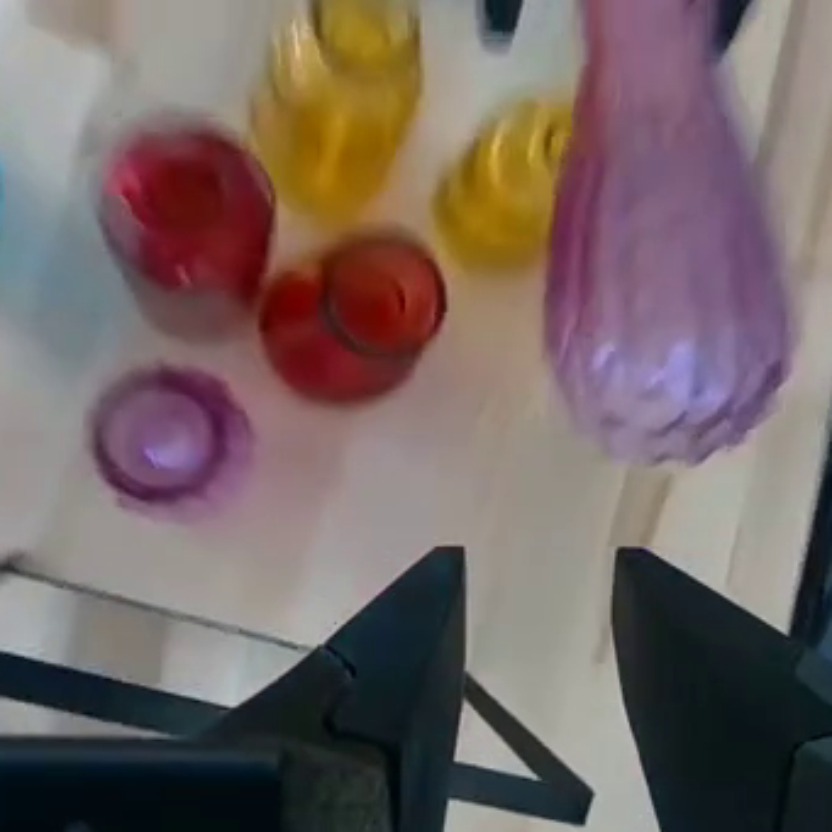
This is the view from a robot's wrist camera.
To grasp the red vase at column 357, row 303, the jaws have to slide left.
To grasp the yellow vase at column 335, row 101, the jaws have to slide left.
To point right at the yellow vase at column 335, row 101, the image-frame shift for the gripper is up.
